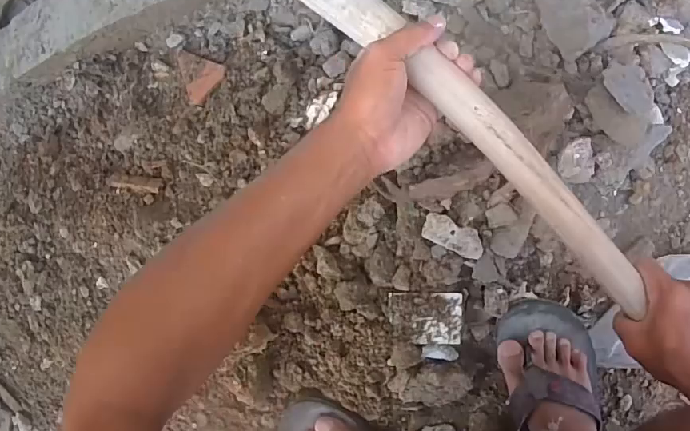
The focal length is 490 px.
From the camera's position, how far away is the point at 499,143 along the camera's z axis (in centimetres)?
35.5

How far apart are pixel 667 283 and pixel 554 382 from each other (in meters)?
0.214

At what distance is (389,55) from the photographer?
331 millimetres

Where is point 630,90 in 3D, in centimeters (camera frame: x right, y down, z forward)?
(26.6, -12.7, 40.5)

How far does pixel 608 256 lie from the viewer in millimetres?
347

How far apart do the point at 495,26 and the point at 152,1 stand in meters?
0.421

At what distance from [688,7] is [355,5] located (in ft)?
1.267

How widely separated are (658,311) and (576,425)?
0.225 meters

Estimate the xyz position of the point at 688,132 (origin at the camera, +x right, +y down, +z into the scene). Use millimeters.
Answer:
(399, -108, 474)

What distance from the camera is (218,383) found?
0.593 metres

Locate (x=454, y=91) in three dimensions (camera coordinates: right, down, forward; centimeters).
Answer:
(8.0, -9.5, 36.1)

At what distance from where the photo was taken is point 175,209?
2.018 feet

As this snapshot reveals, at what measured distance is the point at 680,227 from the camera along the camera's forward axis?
48.9 centimetres

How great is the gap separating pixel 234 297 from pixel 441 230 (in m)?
0.248

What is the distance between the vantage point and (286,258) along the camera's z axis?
33.4cm

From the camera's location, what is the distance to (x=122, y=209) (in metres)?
0.624

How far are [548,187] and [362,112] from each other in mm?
149

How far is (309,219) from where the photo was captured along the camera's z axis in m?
0.337
